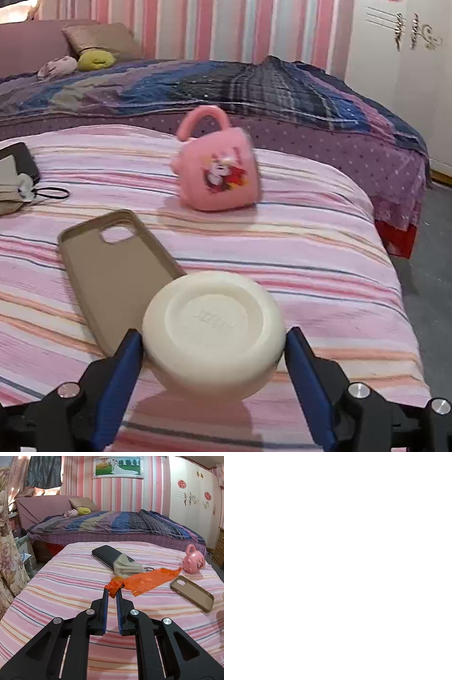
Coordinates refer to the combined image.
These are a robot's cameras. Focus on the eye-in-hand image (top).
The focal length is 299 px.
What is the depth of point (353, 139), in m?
0.714
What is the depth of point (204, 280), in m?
0.123
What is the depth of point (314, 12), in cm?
182.3
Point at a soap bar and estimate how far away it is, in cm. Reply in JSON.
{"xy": [214, 331], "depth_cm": 10.7}
